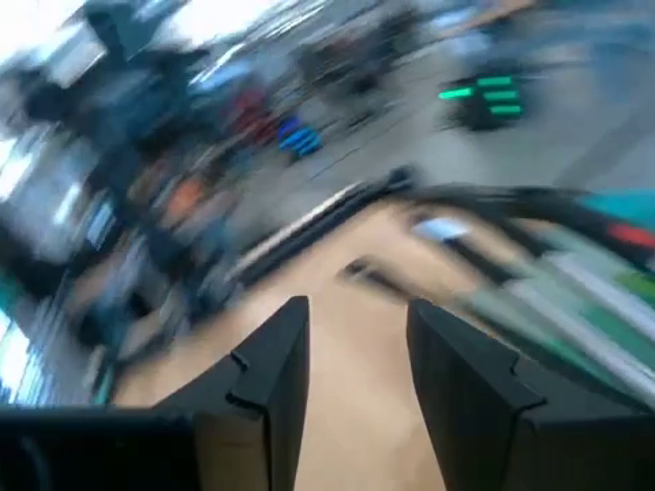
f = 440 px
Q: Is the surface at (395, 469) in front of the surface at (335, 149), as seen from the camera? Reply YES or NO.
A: YES
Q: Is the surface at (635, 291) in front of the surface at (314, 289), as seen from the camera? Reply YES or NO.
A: YES
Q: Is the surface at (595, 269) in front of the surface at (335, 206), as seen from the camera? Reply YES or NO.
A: YES
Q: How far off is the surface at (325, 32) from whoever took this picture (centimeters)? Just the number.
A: 404.3
